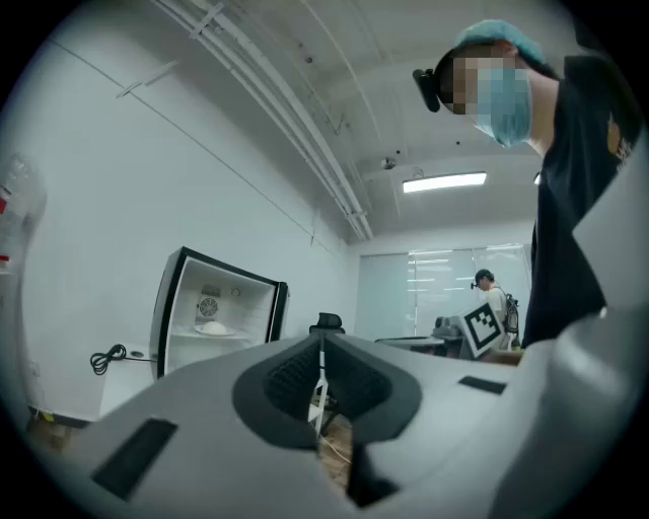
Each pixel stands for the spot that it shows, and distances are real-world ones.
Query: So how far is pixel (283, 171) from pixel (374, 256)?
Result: Roughly 227 centimeters in a straight line.
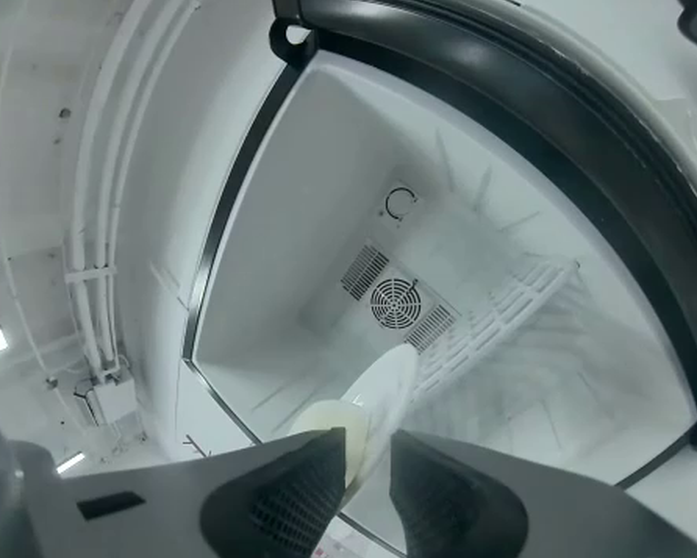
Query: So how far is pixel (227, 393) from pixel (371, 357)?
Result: Roughly 24 centimeters in a straight line.
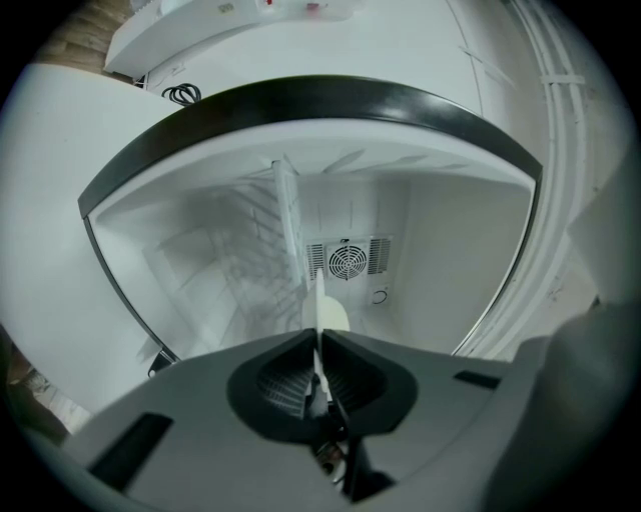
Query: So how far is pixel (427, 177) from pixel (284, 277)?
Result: Roughly 33 centimeters in a straight line.
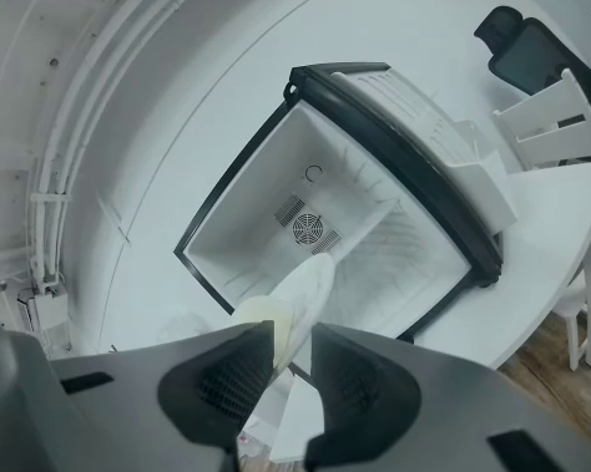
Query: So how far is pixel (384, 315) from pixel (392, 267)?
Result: Roughly 16 centimeters in a straight line.
